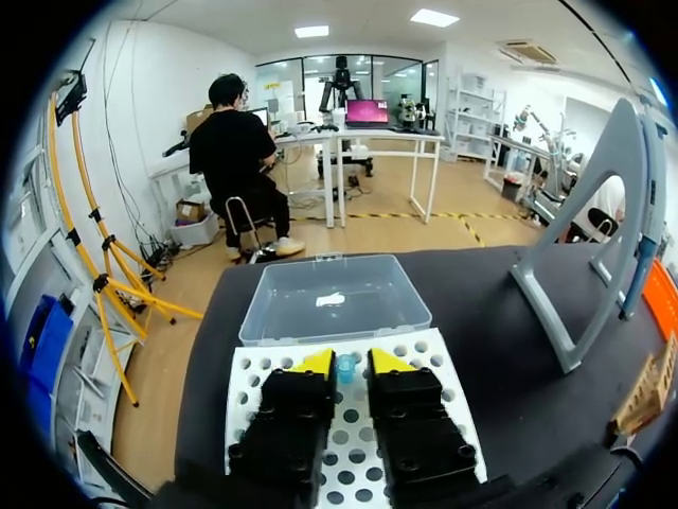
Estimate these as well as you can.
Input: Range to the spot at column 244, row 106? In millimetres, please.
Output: It's roughly 3196 millimetres from the lens.
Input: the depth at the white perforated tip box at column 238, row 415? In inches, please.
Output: That's 3.5 inches.
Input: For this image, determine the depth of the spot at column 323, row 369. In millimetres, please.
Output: It's roughly 89 millimetres from the lens.
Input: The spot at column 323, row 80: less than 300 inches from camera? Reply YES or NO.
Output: YES
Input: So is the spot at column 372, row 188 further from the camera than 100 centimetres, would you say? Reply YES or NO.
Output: YES
